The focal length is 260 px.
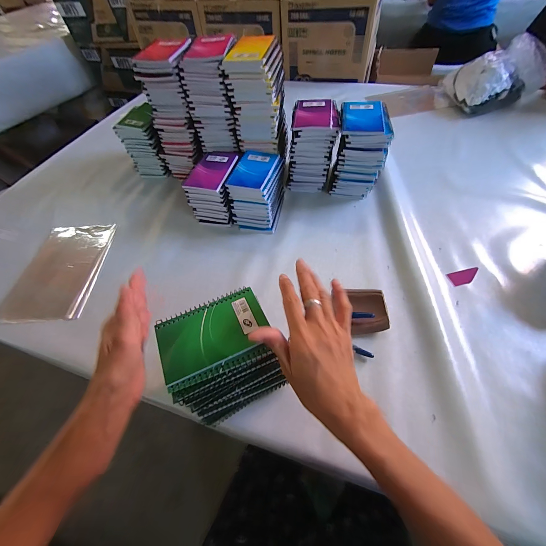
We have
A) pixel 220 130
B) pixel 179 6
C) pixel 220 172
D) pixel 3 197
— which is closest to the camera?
pixel 220 172

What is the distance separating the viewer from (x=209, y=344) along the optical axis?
30.1cm

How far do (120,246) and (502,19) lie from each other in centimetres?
254.6

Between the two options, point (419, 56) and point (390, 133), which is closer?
point (390, 133)

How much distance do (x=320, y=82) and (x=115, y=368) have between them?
133.7 centimetres

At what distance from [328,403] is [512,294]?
18.13 inches

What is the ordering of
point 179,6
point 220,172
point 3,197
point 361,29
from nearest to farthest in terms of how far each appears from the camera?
point 220,172
point 3,197
point 361,29
point 179,6

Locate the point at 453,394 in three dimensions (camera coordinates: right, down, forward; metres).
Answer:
(0.263, 0.176, 0.375)

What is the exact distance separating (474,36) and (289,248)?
7.409 feet

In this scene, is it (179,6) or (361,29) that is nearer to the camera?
(361,29)

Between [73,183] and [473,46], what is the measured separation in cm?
247.3

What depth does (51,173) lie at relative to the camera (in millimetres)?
783

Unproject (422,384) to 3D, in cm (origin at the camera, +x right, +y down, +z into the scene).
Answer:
(22.7, 17.0, 38.9)

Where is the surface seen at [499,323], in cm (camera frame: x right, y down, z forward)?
(38.9, 8.7, 44.1)

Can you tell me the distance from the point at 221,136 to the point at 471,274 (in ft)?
2.076

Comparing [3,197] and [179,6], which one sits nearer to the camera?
[3,197]

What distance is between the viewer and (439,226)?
1.915ft

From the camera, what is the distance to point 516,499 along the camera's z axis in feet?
1.034

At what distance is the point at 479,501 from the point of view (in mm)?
309

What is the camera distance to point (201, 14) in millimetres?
1060

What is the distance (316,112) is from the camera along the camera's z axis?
58.1 cm

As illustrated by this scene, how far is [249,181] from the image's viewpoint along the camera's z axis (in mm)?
541

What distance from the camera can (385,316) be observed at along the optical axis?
438 mm
